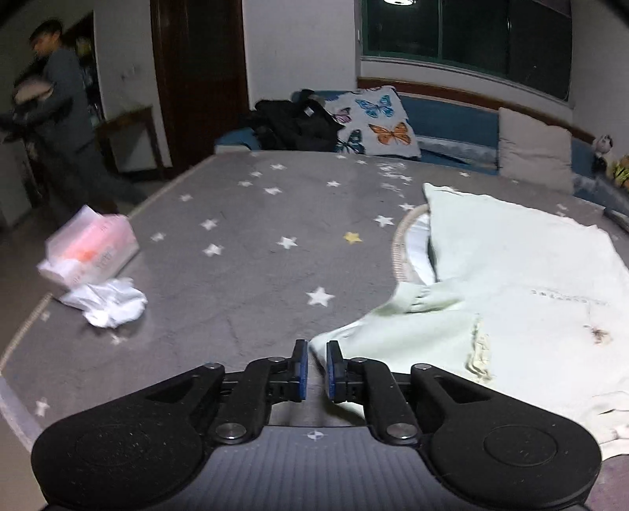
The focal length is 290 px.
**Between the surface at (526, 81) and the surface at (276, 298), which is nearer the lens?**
the surface at (276, 298)

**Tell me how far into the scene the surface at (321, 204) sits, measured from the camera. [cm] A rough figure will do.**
roughly 42 cm

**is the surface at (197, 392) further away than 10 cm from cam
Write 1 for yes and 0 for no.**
0

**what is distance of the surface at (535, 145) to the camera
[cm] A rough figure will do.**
roughly 133 cm

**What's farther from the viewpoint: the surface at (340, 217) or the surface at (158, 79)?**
the surface at (158, 79)

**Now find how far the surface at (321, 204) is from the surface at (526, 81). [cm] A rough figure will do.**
roughly 290 cm

